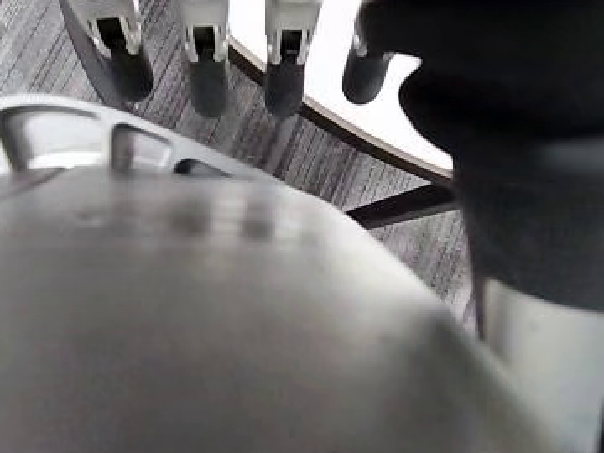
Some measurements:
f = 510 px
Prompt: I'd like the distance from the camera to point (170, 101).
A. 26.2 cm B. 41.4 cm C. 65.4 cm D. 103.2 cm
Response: C.

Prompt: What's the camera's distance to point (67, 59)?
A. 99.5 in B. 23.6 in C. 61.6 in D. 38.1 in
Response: B.

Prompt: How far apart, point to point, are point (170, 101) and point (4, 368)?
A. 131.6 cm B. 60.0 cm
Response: B.

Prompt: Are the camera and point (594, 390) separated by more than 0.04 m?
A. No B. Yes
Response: B.

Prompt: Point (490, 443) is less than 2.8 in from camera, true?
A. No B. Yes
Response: A.

